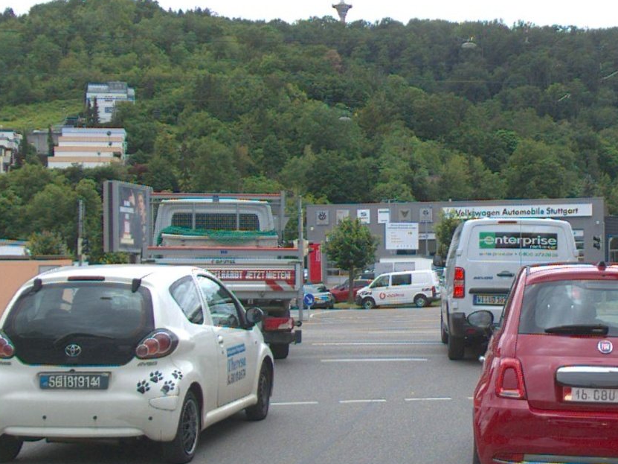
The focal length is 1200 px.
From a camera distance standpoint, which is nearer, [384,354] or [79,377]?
[79,377]

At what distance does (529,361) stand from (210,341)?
135 inches

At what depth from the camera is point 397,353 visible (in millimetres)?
18648

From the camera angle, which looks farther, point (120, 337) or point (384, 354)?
point (384, 354)

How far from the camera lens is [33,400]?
28.6ft

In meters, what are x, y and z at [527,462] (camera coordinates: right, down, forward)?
(1.25, 1.26, 6.75)

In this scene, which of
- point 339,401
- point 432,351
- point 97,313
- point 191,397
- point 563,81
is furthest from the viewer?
point 563,81

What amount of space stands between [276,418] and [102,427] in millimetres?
3141

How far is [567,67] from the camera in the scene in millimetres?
31540

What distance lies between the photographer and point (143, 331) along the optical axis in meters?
8.62

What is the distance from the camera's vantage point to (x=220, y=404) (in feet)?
32.3

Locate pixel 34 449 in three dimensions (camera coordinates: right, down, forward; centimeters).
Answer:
(-198, 151, 900)

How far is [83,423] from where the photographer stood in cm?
865

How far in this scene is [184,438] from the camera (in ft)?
29.3

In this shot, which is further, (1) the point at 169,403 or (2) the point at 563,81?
(2) the point at 563,81

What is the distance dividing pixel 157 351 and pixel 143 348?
0.10 m

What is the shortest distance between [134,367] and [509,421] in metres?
3.00

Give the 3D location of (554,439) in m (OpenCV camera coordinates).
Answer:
(1.39, 1.13, 6.71)

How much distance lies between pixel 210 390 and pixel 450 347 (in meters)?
10.5

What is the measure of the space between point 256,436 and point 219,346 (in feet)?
3.58

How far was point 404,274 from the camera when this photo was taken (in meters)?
67.4

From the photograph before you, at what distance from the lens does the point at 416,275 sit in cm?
6719

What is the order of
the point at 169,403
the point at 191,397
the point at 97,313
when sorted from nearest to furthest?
1. the point at 169,403
2. the point at 191,397
3. the point at 97,313
